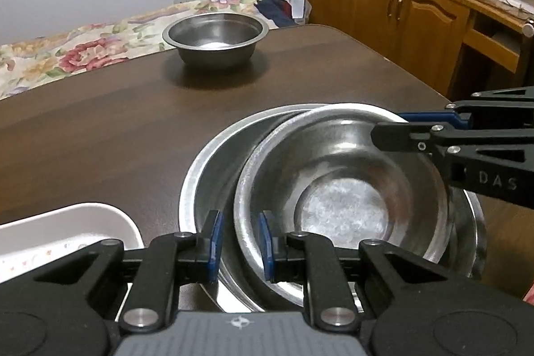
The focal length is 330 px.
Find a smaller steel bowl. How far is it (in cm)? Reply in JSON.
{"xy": [215, 50], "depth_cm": 35.2}
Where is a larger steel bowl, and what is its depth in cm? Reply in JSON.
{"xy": [319, 172], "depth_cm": 20.4}
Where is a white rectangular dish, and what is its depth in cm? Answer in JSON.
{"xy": [1, 253], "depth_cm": 17.3}
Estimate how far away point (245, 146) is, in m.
0.196
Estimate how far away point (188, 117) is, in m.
0.320
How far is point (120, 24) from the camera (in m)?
1.280
